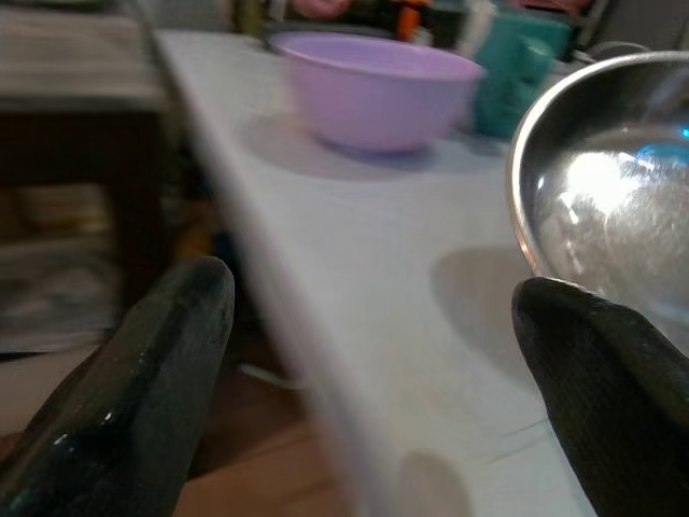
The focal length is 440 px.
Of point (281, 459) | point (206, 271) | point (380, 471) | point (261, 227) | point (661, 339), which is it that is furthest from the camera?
point (281, 459)

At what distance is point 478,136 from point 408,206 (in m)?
0.156

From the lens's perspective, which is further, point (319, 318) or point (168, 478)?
point (319, 318)

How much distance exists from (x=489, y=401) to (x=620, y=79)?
0.483 ft

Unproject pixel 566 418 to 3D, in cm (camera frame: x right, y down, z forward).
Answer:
(3.9, 2.9, 7.9)

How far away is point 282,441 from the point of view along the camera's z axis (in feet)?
2.998

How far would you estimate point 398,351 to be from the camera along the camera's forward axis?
16.3cm

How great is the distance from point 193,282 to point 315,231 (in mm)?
145

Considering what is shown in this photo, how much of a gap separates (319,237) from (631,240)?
0.140 metres

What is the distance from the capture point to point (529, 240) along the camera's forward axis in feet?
0.531

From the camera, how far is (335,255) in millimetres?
208

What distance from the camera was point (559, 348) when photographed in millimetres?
83

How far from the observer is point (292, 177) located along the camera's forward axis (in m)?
0.273

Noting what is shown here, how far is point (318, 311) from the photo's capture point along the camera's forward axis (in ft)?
0.579

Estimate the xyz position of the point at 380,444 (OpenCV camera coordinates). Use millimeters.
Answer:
(10, 56, 133)

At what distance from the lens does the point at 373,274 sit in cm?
19.8

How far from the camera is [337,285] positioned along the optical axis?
0.191 meters

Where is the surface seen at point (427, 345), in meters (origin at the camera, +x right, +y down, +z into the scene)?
(0.030, 0.033, 0.166)

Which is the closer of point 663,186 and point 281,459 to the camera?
point 663,186

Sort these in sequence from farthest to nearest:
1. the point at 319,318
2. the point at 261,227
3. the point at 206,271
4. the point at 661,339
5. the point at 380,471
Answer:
1. the point at 261,227
2. the point at 319,318
3. the point at 380,471
4. the point at 206,271
5. the point at 661,339

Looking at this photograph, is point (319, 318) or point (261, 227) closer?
point (319, 318)

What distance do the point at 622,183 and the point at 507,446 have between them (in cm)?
13.2

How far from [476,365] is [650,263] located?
9.0cm
